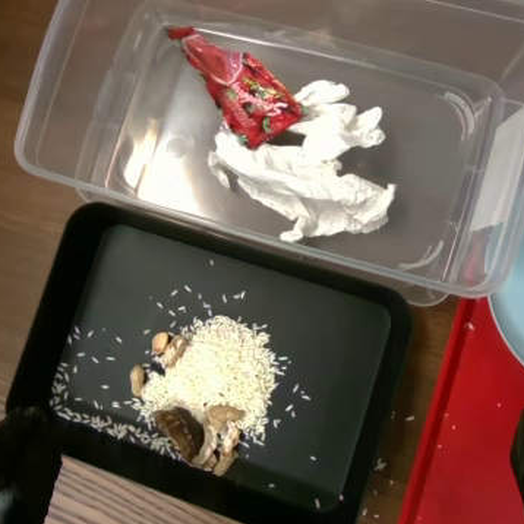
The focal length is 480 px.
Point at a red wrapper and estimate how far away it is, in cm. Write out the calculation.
Pixel: (258, 104)
Edge pixels: (210, 93), (253, 59)
Span in the image = √((253 - 210)² + (93 - 59)²) = 55 px
Actual span ≈ 4.5 cm
Depth = focal length · actual span / span in the image = 480 · 4.5 / 55 = 39.3 cm
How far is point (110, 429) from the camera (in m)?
0.380
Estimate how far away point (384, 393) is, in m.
0.354
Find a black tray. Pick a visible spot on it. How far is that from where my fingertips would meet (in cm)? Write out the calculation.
Where the fingertips would meet: at (281, 433), depth ≈ 9.5 cm
Black tray: at (335, 319), depth ≈ 37.2 cm
Ahead = object depth - fingertip depth = 37.2 - 9.5 = 27.7 cm
Right of the fingertips ≈ 4.0 cm
Down from the fingertips ≈ 0.9 cm
Straight-line distance = √(ahead² + right² + down²) = √(27.7² + 4.0² + 0.9²) = 28.0 cm
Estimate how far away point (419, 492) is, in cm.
35.0
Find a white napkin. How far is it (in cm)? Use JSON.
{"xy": [335, 204], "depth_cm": 35.0}
